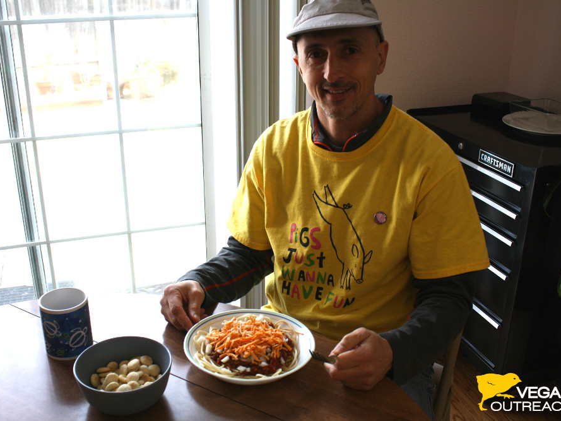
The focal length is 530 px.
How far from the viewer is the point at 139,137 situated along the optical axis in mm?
2219

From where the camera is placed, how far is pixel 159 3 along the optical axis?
206 centimetres

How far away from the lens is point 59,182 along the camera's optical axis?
218cm

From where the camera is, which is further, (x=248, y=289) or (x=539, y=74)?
(x=539, y=74)

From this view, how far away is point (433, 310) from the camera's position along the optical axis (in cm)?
115

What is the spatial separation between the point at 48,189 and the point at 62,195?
6cm

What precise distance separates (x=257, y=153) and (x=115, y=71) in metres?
0.97

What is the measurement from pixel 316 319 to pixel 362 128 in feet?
1.63

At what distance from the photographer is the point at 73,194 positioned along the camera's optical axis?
2.22 m

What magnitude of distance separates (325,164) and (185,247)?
1303 mm

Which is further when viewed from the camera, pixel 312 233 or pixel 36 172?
pixel 36 172

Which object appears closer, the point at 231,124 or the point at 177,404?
the point at 177,404

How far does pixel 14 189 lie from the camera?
6.98 feet

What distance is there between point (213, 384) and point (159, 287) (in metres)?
1.58

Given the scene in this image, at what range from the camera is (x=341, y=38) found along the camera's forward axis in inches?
49.6

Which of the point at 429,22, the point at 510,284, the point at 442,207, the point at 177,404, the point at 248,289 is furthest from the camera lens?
the point at 429,22

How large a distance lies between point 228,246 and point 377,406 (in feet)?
2.21

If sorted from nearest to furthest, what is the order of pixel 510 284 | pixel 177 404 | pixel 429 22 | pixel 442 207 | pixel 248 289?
1. pixel 177 404
2. pixel 442 207
3. pixel 248 289
4. pixel 510 284
5. pixel 429 22

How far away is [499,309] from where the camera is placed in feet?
6.43

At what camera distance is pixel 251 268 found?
1454 millimetres

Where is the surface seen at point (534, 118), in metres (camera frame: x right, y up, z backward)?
(0.99, 0.36, -2.08)

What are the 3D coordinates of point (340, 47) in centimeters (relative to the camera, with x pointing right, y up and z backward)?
(14, 39, -128)

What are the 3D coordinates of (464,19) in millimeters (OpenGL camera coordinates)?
(822, 851, -2375)
